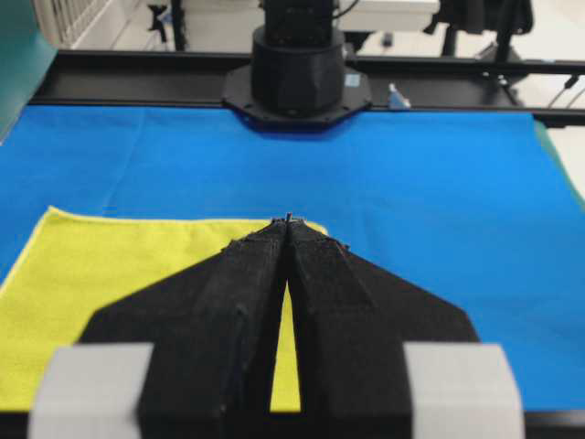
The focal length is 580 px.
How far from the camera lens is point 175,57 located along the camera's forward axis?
0.928 meters

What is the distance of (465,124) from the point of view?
0.802 m

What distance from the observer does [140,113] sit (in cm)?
80.3

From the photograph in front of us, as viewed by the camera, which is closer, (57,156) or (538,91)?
(57,156)

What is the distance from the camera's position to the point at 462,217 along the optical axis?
63.1 cm

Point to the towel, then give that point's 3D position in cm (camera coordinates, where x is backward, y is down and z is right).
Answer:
(101, 274), at (-11.5, 1.2, -3.6)

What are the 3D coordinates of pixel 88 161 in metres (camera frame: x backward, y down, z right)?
(-0.708, -0.066, -0.236)

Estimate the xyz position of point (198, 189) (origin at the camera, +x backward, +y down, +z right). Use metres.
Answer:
(-0.660, -0.029, -0.094)

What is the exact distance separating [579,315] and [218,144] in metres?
0.673

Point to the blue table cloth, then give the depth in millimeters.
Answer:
[430,184], 678 millimeters

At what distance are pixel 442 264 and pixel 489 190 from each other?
22.84 inches

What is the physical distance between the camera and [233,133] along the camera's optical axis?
0.772 metres

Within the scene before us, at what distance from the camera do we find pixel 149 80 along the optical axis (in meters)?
0.891

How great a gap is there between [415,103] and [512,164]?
187mm

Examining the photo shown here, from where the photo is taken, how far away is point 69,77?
89.4cm

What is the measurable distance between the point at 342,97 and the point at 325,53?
0.093 meters

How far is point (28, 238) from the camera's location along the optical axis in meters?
0.583
